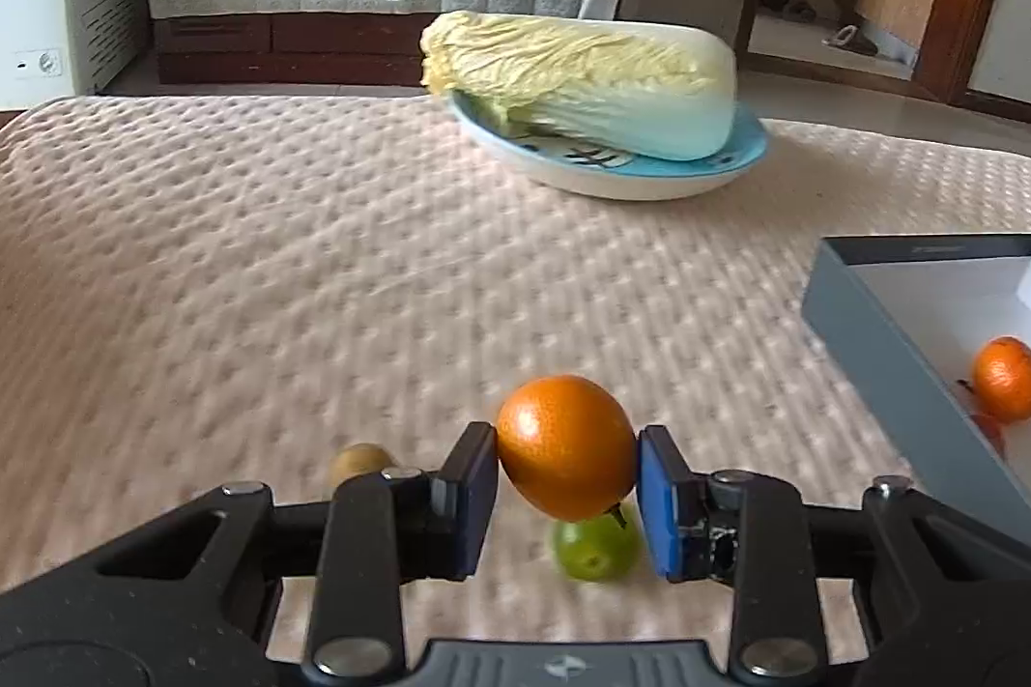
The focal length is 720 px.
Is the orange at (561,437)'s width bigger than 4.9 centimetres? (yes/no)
No
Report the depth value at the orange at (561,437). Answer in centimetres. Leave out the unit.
14.0
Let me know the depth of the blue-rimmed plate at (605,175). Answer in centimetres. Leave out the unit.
37.2
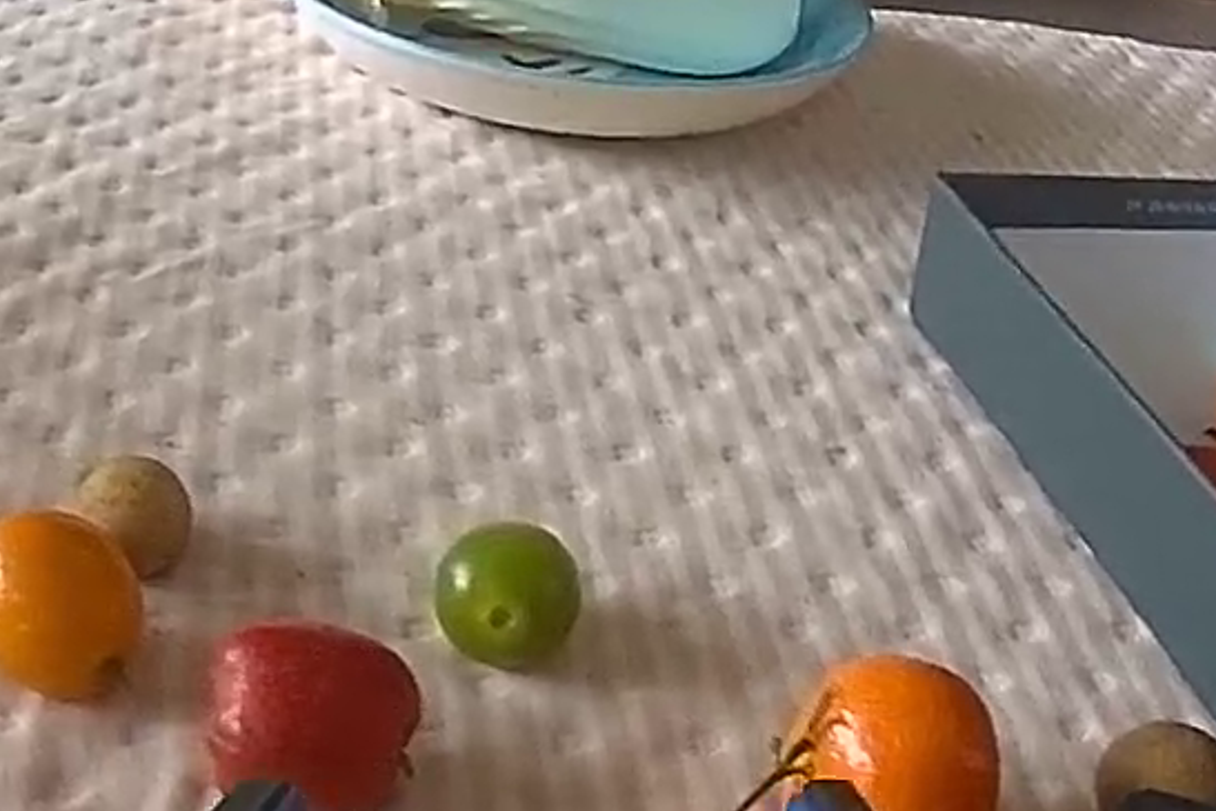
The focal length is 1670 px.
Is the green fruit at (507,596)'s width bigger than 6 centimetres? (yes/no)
No
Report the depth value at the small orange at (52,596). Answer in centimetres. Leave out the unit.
27.3
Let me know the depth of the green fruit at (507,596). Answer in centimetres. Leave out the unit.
29.6
